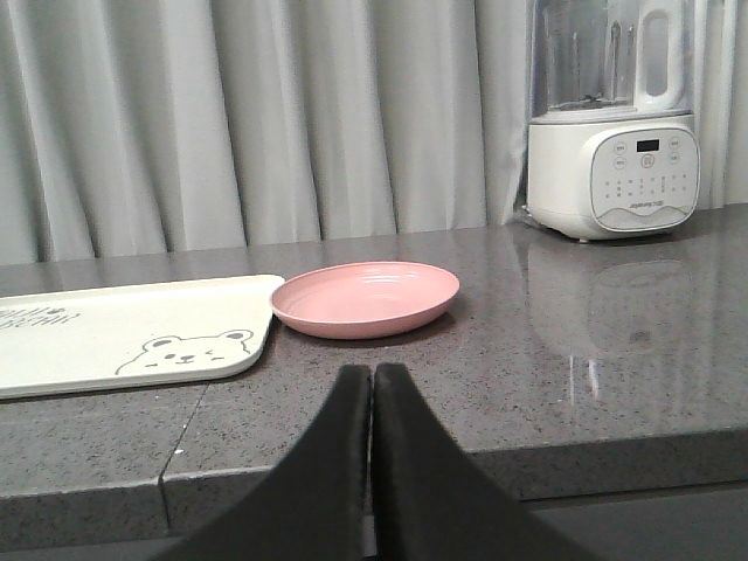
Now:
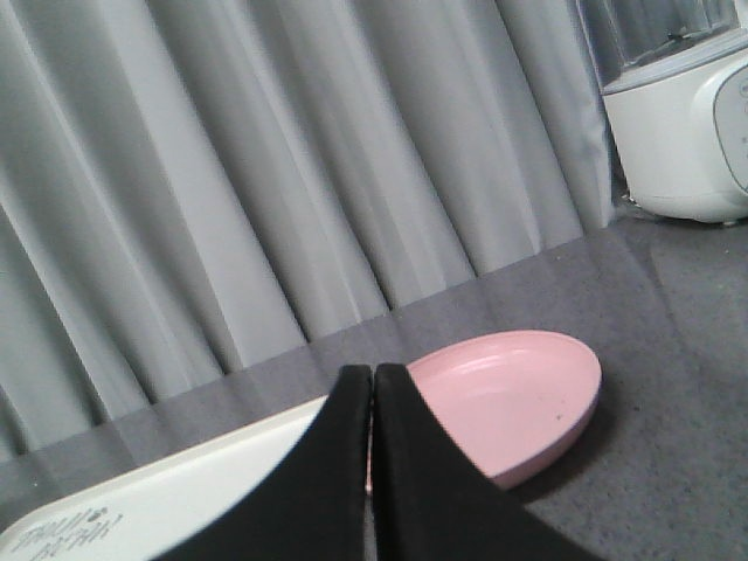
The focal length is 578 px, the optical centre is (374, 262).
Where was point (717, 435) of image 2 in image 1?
[510, 335]
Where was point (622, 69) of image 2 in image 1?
[548, 109]
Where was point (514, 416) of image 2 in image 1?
[395, 308]
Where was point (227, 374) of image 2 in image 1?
[170, 251]
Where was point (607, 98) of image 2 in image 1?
[531, 127]
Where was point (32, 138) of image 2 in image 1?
[61, 0]
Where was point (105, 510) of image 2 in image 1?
[63, 309]
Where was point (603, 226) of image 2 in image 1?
[502, 223]
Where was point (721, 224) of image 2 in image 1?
[577, 240]
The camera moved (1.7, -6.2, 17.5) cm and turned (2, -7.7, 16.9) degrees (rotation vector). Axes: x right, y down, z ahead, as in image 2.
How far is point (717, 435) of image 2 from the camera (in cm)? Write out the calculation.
Same point in image 1: (510, 335)
Lens distortion: small
Without the rotation = (510, 335) rotated by (-2, 7.7, -16.9) degrees = (614, 302)
Disparity in y = 302 - 435 = -133 px
Pixels from centre = 302 - 262 = 40 px
Depth = (focal length * move down - pixels from centre * move ahead) / disparity = (578 * (-6.2) - 40 * 17.5) / (-133) = (-3583.6 - 700) / (-133) = -4283.6 / (-133) = 32.2 cm
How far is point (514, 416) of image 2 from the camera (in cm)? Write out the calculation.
Same point in image 1: (395, 308)
Lens distortion: small
Without the rotation = (395, 308) rotated by (-2, 7.7, -16.9) degrees = (489, 309)
Disparity in y = 309 - 416 = -107 px
Pixels from centre = 309 - 262 = 47 px
Depth = (focal length * move down - pixels from centre * move ahead) / disparity = (578 * (-6.2) - 47 * 17.5) / (-107) = (-3583.6 - 822.5) / (-107) = -4406.1 / (-107) = 41.2 cm
